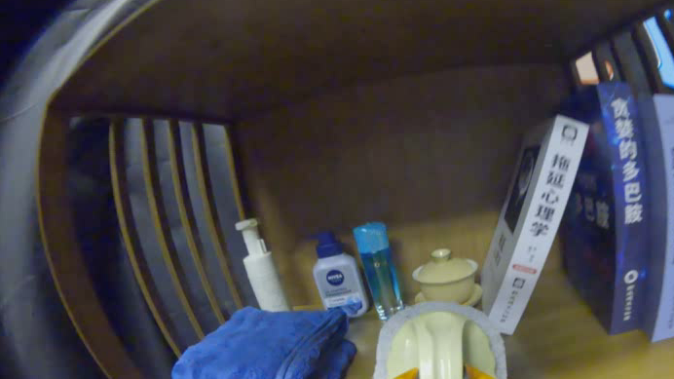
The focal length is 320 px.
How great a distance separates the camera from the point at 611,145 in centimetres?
18.2

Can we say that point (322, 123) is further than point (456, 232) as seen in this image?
Yes

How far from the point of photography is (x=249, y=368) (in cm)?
22.2

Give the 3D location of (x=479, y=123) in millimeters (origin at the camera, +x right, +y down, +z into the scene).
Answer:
(188, -112, 404)

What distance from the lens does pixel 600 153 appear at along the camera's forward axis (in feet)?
0.660

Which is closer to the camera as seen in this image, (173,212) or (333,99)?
(173,212)

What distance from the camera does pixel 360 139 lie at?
453mm

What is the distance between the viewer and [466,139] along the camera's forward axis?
1.346 ft

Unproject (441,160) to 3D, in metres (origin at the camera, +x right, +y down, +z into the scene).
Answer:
(0.140, -0.049, 0.421)

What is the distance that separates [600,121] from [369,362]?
1.121ft

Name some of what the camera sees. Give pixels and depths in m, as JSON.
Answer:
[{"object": "small lidded cup", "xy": [446, 276], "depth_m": 0.327}, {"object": "folded blue towel", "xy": [265, 360], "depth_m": 0.228}, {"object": "wooden cabinet", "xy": [396, 31], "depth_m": 0.288}, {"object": "wooden countertop", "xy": [619, 371], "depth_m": 0.134}]

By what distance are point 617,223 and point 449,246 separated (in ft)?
0.844

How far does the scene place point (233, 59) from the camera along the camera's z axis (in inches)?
11.40

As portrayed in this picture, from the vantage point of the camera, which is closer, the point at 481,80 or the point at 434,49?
the point at 434,49

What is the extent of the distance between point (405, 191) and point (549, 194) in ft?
0.730

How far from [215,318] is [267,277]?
0.317 ft

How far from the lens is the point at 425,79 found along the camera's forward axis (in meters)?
0.423

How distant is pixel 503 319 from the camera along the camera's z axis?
25.6cm
